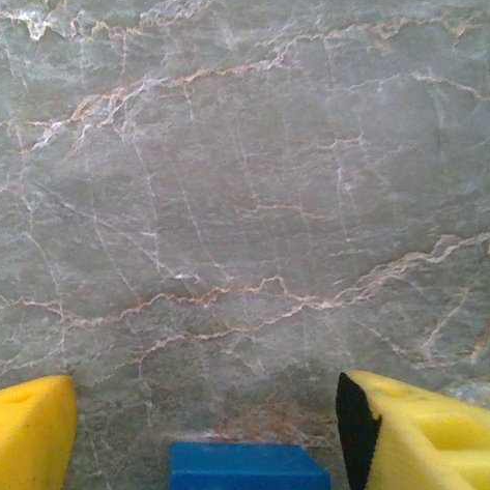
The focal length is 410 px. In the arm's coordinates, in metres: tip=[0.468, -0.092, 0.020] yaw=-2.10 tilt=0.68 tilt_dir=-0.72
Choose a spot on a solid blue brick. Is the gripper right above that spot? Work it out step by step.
Solid blue brick: pixel (201, 465)
Where the gripper would land: (206, 391)
Error right in the image ~ -0.003 m
Error up in the image ~ -0.012 m
Image right, in the arm's axes = (cos(yaw), sin(yaw)) = (cos(-2.10), sin(-2.10)) = (-0.505, -0.863)
Image up, in the arm's axes = (-sin(yaw), cos(yaw)) = (0.863, -0.505)
Move = error right * image right + error up * image up = -0.003 * (-0.505, -0.863) + (-0.012) * (0.863, -0.505) = (-0.009, 0.009) m
New position = tip + move = (0.468, -0.092) + (-0.009, 0.009) = (0.459, -0.083) m
Distance to move = sqrt((-0.009)**2 + 0.009**2) = 0.013 m
Lined up (within 0.02 m)? 0.013 < 0.02, so yes
